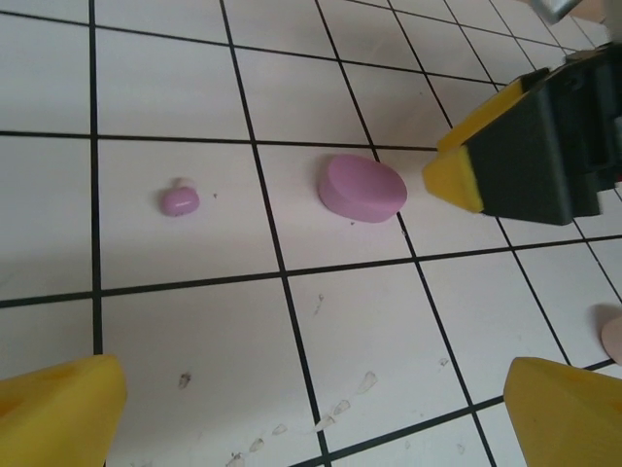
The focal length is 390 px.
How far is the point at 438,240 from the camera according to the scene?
0.947 ft

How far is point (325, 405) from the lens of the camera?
20.4 centimetres

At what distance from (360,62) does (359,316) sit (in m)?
0.247

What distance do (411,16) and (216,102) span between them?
29.4 cm

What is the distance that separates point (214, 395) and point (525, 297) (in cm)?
23.9

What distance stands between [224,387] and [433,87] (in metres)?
0.343

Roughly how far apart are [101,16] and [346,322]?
10.93 inches

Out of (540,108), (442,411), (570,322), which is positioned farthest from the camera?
(570,322)

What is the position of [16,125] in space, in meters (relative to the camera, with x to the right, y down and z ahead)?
(-0.167, -0.063, 0.217)

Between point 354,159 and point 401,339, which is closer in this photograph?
point 401,339

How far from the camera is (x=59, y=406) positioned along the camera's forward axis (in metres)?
0.068

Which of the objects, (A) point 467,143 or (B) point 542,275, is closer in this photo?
(A) point 467,143

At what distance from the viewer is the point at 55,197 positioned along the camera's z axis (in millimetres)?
205

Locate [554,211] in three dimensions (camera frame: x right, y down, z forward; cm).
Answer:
(10.5, -1.0, 16.4)

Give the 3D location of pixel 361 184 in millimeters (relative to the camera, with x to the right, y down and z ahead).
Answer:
(35, -34, 256)

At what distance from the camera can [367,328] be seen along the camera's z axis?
234 mm

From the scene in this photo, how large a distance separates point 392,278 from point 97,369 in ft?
0.664

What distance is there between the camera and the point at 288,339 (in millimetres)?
214

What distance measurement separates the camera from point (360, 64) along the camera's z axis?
360 millimetres

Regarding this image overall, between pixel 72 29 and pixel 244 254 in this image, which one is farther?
pixel 72 29

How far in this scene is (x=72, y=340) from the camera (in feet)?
0.583

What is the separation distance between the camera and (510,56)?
18.97 inches

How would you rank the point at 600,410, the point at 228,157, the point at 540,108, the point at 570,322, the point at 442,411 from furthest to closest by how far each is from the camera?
the point at 570,322 → the point at 228,157 → the point at 442,411 → the point at 540,108 → the point at 600,410
